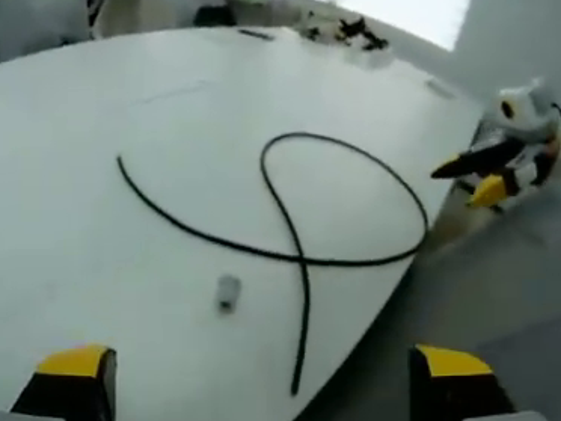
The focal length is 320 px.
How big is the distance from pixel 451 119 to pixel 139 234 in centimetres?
113.3

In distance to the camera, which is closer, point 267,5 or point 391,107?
point 391,107

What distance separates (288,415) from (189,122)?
19.33 inches

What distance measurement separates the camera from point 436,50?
186.7cm

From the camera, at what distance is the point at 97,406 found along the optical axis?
64 mm

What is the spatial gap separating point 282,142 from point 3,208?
46.3 centimetres

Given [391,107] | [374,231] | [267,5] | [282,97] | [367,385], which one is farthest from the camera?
[267,5]

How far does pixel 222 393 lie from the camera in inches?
9.17

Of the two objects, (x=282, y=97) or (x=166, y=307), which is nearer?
(x=166, y=307)

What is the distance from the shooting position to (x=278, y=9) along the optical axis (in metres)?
2.253

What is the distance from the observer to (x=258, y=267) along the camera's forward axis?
13.57 inches

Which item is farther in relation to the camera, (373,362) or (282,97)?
(282,97)

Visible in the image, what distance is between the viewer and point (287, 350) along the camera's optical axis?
0.912 ft

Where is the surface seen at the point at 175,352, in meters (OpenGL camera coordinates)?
(-0.090, -0.124, -0.250)

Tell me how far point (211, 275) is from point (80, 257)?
14.5cm

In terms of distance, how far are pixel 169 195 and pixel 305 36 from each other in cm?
145.0

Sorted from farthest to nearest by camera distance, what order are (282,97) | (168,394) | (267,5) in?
(267,5) > (282,97) > (168,394)

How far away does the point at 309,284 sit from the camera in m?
0.344

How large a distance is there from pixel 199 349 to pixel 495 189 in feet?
1.196

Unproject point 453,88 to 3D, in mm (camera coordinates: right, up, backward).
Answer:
(1025, 712, -1590)

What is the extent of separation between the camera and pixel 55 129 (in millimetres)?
446

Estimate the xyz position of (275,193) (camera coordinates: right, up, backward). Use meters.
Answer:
(-0.007, 0.023, -0.445)

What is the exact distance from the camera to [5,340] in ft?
0.636
